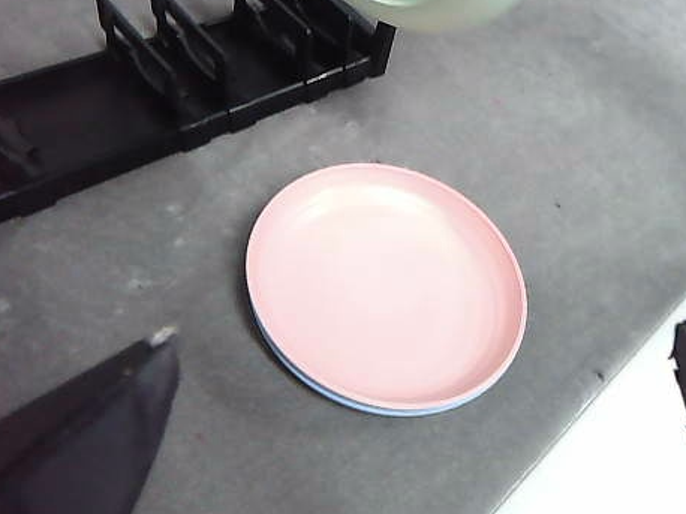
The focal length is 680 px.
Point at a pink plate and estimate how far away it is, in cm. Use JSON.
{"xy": [388, 292], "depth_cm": 49.4}
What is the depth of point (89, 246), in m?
0.466
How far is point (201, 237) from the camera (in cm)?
49.4
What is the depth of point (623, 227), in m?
0.613
